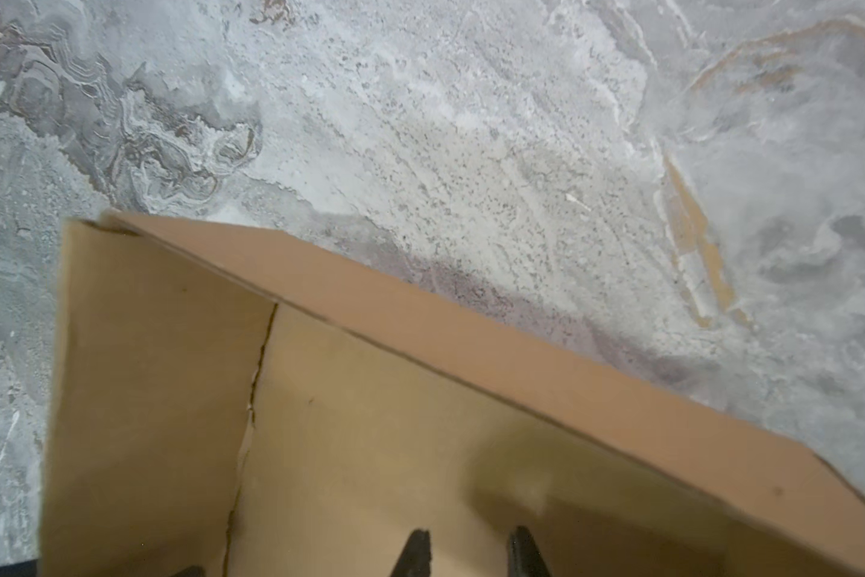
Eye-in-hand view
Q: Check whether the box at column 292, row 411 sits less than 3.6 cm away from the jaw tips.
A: no
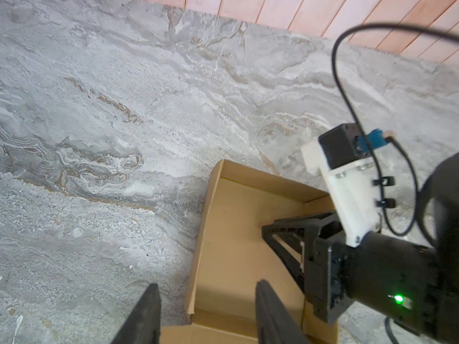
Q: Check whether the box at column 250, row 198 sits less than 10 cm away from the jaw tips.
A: no
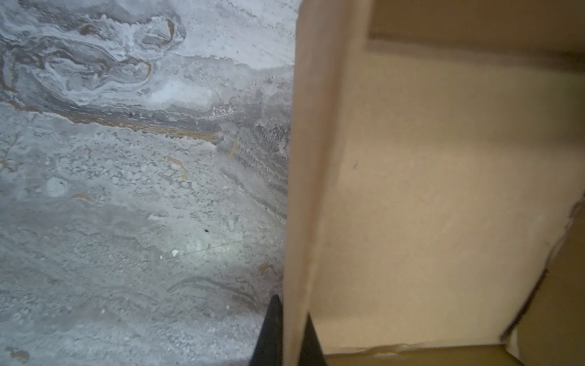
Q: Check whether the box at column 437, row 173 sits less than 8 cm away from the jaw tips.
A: no
